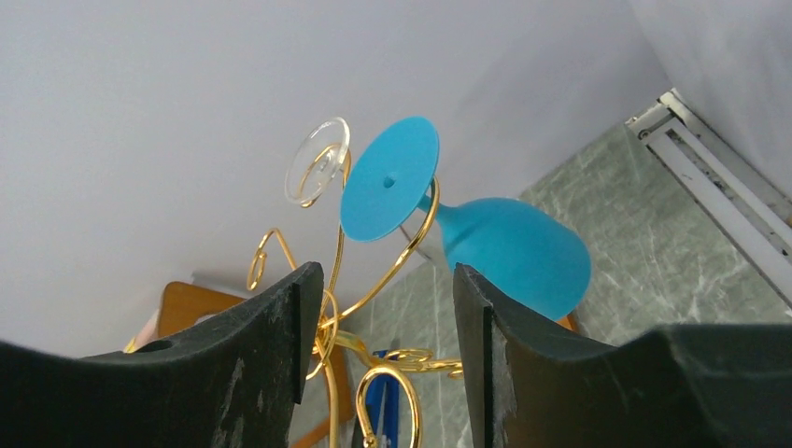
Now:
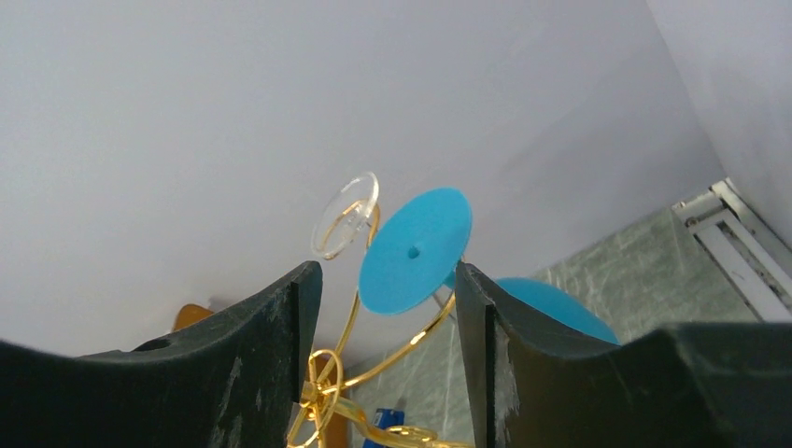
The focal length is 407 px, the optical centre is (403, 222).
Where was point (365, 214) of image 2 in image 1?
[338, 160]
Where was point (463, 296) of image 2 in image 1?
on the gripper
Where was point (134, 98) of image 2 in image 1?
[73, 73]
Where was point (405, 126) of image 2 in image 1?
[362, 71]
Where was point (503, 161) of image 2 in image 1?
[463, 95]
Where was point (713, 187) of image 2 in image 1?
[661, 98]
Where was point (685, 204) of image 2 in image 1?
[636, 119]
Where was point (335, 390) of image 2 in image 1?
[333, 322]
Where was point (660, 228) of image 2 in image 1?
[616, 143]
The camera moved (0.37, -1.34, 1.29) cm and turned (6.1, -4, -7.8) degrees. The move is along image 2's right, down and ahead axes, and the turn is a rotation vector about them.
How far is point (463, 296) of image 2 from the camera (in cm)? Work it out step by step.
Same point in image 1: it moves with the camera, so can't triangulate
Depth by eye ~ 12.6 cm
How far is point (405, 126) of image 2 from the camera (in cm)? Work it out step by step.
Same point in image 1: (362, 71)
Lens distortion: small
With the camera's turn undone = (362, 71) rotated by (-6.1, 4, 7.8) degrees = (409, 117)
Disparity in y = 117 - 126 = -9 px, too small to triangulate
Depth by eye ~ 41.2 cm
